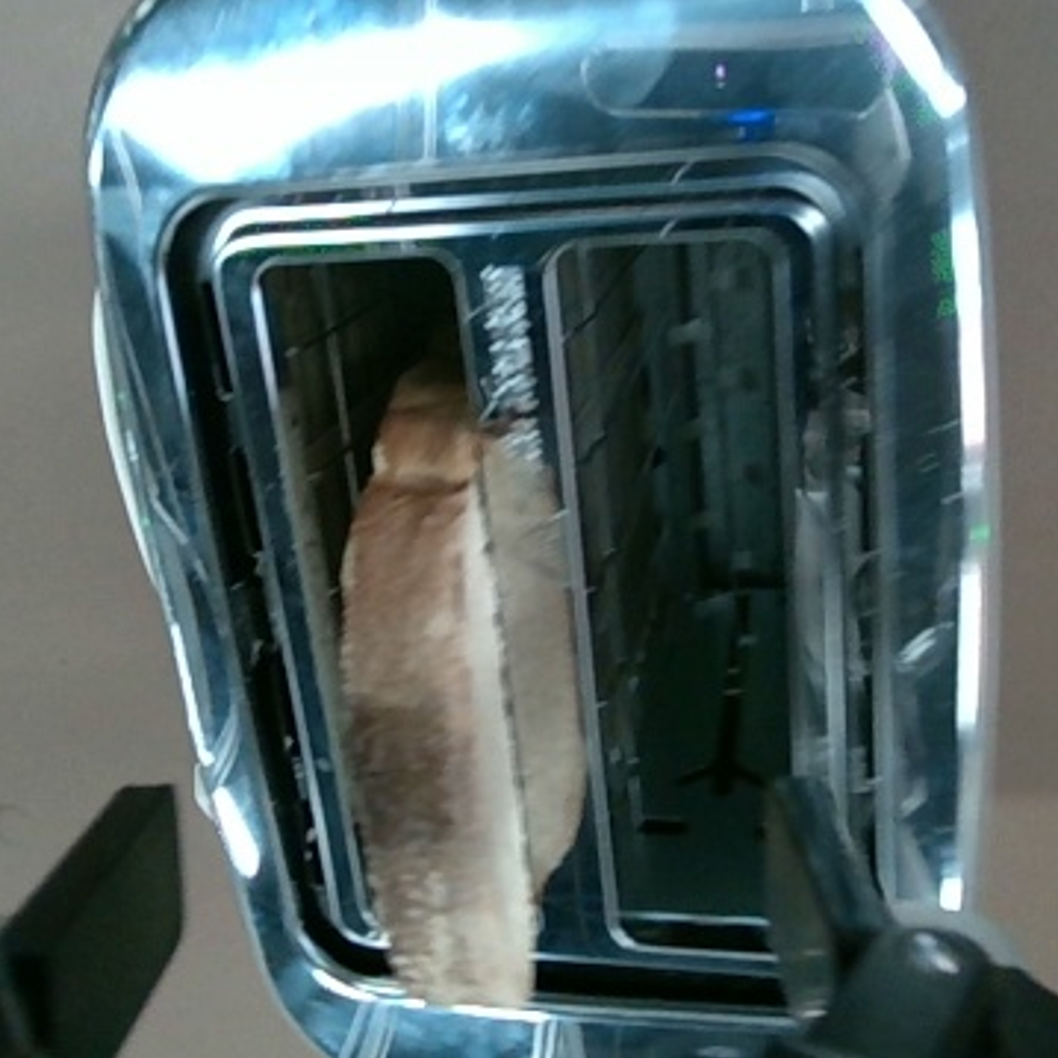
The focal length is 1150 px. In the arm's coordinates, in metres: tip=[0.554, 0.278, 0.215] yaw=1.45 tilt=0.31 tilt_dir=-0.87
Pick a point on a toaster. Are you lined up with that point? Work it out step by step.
Toaster: at (602, 139)
Going straight down, the gripper lands at: (487, 793)
Error right in the picture ≈ 0.011 m
Error up in the picture ≈ 0.091 m
Picture right, in the arm's axes = (cos(yaw), sin(yaw)) = (cos(1.45), sin(1.45)) = (0.121, 0.993)
Picture up, in the arm's axes = (-sin(yaw), cos(yaw)) = (-0.993, 0.121)
Move = error right × picture right + error up × picture up = 0.011 × (0.121, 0.993) + 0.091 × (-0.993, 0.121) = (-0.089, 0.022) m
Goal = tip + move = (0.554, 0.278) + (-0.089, 0.022) = (0.465, 0.300) m
Distance to move = √((-0.089)² + 0.022²) = 0.092 m
Lined up (within 0.02 m)? 0.092 ≥ 0.02, so no
